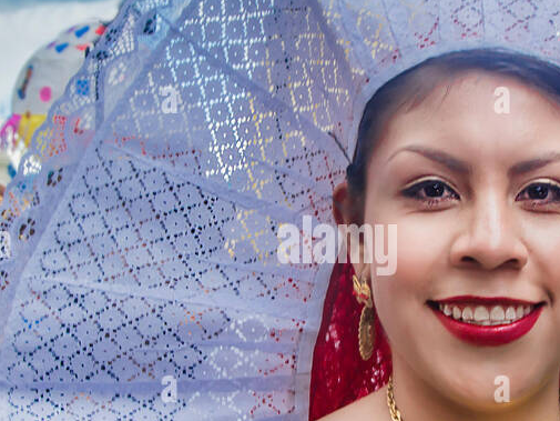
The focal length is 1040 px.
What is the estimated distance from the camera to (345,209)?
1417 mm

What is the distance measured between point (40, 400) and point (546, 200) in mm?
731

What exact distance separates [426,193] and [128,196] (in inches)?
16.4

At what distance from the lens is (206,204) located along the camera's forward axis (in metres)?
1.46

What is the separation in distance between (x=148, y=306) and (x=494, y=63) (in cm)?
57

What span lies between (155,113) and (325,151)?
0.78 feet

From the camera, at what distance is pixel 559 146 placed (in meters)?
1.28

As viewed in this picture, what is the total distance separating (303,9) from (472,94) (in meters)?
0.27

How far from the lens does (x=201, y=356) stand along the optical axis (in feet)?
4.83

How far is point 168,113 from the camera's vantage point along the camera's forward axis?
144 centimetres

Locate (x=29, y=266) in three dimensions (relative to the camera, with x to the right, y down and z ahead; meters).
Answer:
(-0.34, 0.08, 1.43)

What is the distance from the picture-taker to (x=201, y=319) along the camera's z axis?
4.79 ft

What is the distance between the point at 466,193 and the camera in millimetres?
1281

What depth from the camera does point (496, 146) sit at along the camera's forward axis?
127 centimetres

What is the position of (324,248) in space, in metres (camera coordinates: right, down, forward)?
(0.06, 0.05, 1.47)

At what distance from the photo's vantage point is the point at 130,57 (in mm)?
1419

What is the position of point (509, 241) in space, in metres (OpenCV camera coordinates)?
(0.28, 0.04, 1.24)

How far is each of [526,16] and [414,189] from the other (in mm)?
276
